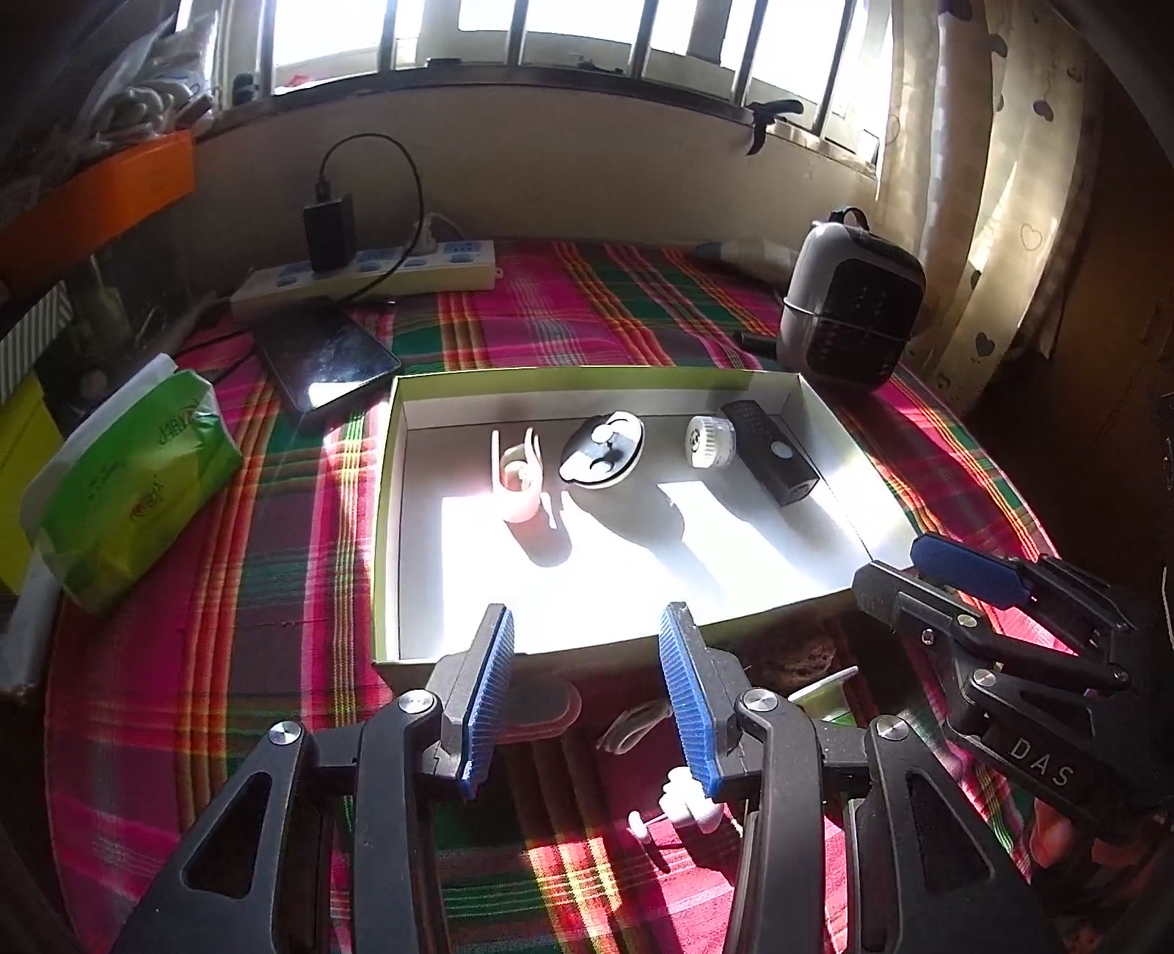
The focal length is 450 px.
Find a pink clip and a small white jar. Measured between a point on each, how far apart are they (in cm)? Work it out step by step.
Pink clip: at (518, 476), depth: about 20.4 cm
Small white jar: at (710, 441), depth: about 22.0 cm
Gap in the image plane: about 9.5 cm
Depth gap = 22.0 - 20.4 = 1.6 cm
Total distance = sqrt(gap in the image plane^2 + depth gap^2) = sqrt(9.5^2 + 1.6^2) = 9.6 cm
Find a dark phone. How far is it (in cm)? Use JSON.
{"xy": [322, 357], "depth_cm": 25.5}
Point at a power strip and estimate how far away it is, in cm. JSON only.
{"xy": [367, 276], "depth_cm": 31.7}
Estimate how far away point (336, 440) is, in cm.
22.0
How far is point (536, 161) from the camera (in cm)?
39.6
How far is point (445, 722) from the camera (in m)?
0.074
